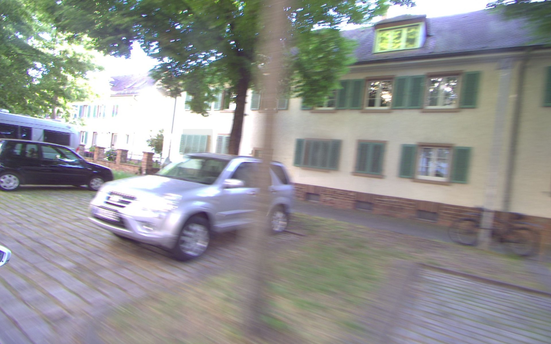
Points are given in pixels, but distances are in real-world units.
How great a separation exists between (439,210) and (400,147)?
9.29 feet

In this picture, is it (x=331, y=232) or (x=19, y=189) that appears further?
(x=19, y=189)

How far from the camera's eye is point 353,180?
1295 centimetres

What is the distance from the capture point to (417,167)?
38.0 ft

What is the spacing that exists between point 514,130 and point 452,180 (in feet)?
8.33

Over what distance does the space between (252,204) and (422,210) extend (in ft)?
29.4

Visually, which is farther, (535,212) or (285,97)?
(535,212)

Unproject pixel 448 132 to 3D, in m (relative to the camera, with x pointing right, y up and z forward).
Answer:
(6.75, 1.77, 11.12)

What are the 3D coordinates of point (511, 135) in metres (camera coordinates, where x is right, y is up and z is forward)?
(8.40, 1.52, 10.14)

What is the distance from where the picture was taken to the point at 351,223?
8.86m

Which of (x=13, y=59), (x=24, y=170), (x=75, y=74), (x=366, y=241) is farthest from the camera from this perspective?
(x=75, y=74)

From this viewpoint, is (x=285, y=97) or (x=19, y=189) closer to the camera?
(x=285, y=97)

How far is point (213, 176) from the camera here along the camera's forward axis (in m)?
4.84

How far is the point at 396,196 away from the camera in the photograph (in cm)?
1198

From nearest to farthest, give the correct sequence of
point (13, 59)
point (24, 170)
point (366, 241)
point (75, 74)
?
point (366, 241)
point (24, 170)
point (13, 59)
point (75, 74)

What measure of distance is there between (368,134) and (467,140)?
146 inches

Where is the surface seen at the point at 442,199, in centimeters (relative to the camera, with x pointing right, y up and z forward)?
(652, -73, 1111)

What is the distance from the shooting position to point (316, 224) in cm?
766

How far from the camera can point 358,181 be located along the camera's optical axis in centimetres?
1281

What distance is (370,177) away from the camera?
41.0ft

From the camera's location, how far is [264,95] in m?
2.12

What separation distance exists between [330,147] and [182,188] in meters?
10.2

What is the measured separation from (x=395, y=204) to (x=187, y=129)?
13.5m
